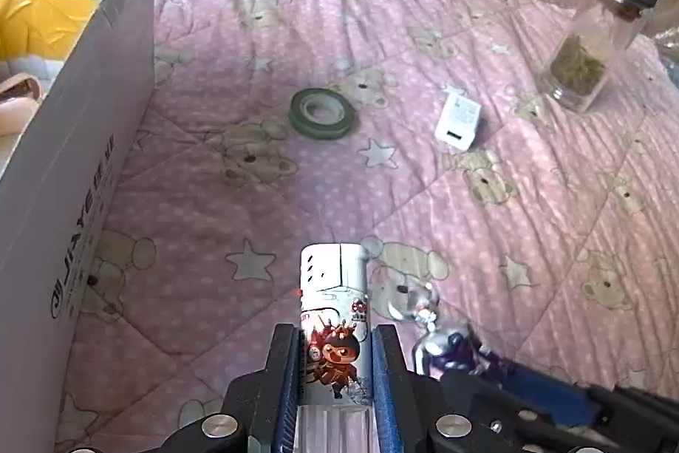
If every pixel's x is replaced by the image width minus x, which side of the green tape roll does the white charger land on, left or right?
left
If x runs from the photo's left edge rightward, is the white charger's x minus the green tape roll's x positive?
yes
